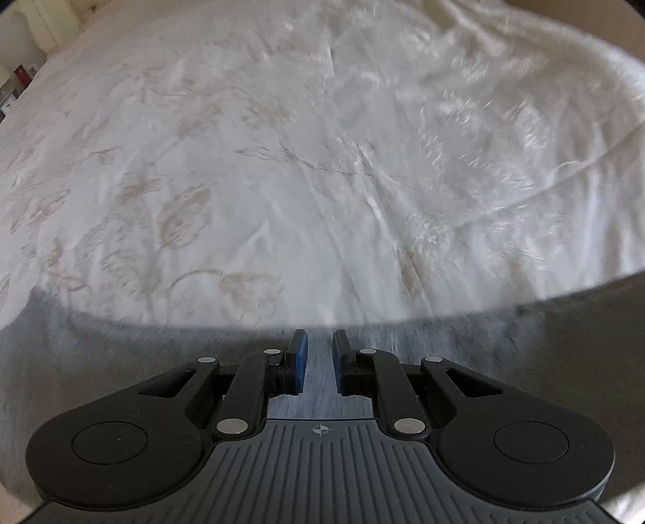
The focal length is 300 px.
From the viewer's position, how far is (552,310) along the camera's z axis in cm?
16.4

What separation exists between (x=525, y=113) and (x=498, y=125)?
45mm

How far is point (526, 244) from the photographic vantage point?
7.21 inches

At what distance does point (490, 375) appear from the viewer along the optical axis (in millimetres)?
155

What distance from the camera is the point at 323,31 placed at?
32.8 cm

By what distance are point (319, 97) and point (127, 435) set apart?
0.973ft

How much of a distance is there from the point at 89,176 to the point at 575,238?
492 millimetres

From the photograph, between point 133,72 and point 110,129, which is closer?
point 110,129

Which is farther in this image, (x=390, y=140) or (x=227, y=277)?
(x=390, y=140)

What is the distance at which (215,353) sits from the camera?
0.174 metres

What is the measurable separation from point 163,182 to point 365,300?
20.4 centimetres

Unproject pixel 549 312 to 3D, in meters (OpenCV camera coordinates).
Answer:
(0.162, 0.031, 0.163)

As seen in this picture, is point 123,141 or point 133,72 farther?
point 133,72

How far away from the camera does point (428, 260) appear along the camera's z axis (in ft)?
0.614

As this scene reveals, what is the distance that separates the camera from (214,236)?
0.679 ft

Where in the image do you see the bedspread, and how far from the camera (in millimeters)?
(282,141), 238 millimeters

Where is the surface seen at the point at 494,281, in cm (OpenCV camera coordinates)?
(11.7, 0.9, 17.7)

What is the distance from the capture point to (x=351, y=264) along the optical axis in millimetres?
191
